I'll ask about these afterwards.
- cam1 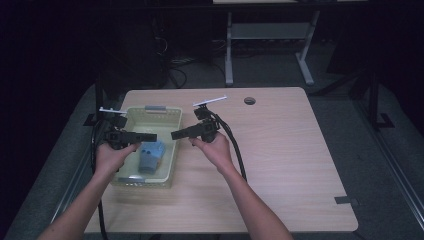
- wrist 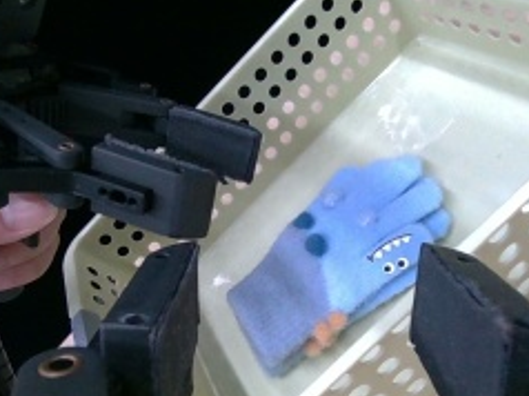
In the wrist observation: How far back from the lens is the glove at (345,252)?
Roughly 25.7 cm from the viewpoint.
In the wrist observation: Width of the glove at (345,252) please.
My estimate is 6.9 cm.
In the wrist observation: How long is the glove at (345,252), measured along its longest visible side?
around 13.5 cm
